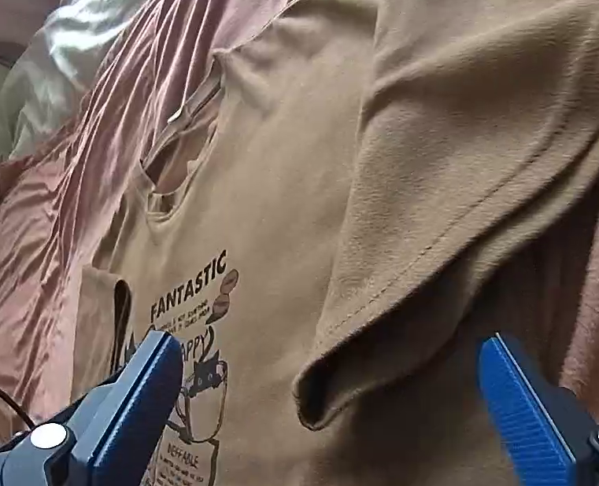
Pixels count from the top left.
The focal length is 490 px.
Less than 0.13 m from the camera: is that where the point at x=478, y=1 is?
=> no
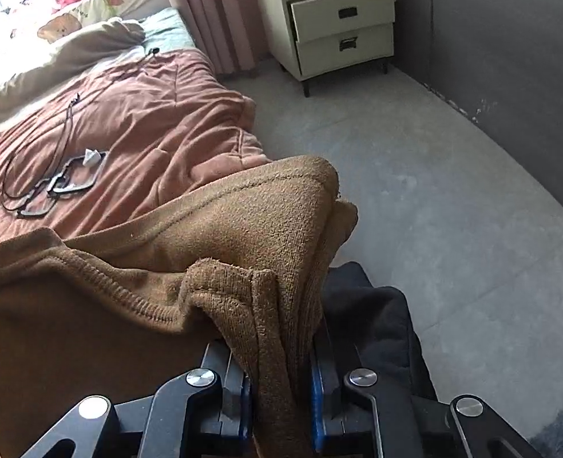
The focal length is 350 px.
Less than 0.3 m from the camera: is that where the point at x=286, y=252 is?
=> yes
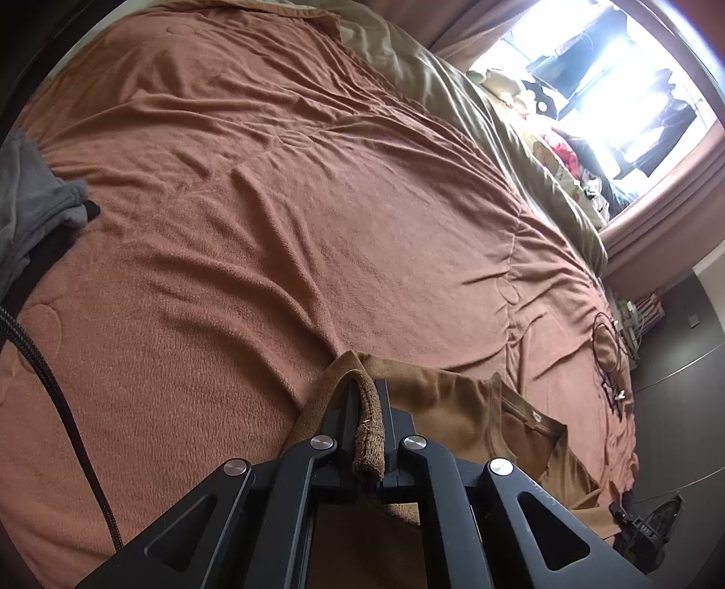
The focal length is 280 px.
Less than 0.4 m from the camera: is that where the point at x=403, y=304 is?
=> yes
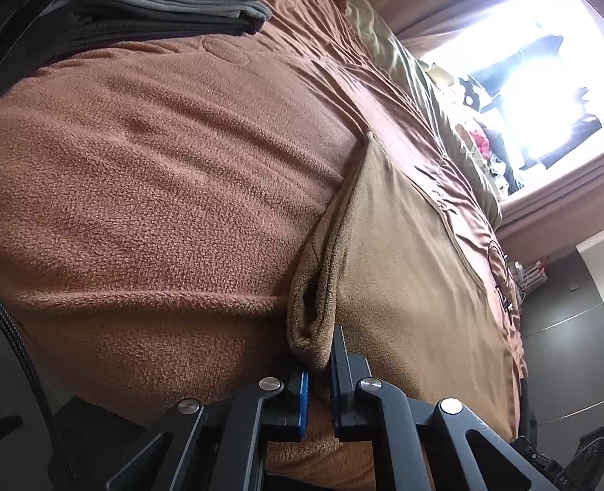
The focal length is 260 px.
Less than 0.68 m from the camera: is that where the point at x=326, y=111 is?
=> yes
